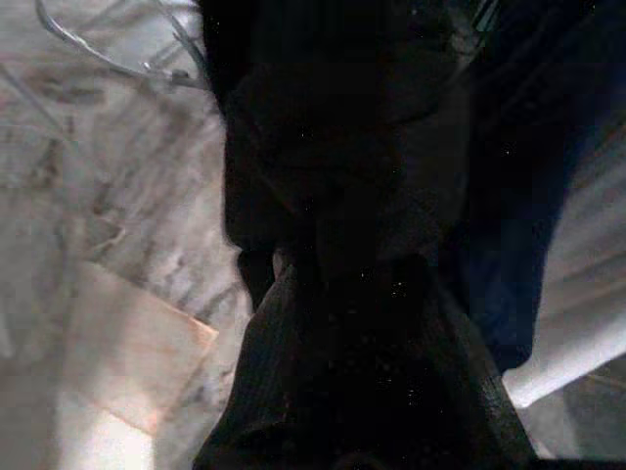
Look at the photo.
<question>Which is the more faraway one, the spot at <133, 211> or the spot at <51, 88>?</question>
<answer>Farther: the spot at <51, 88></answer>
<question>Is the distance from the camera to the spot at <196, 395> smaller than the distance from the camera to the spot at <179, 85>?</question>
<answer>Yes.</answer>
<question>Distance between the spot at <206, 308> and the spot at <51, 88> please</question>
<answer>Estimated: 30.4 inches.</answer>
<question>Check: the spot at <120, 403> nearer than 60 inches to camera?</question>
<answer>Yes.</answer>
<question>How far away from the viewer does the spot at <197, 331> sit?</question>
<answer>It's roughly 29.3 inches from the lens.</answer>
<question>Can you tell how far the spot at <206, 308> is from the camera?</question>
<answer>It's about 30.2 inches away.</answer>
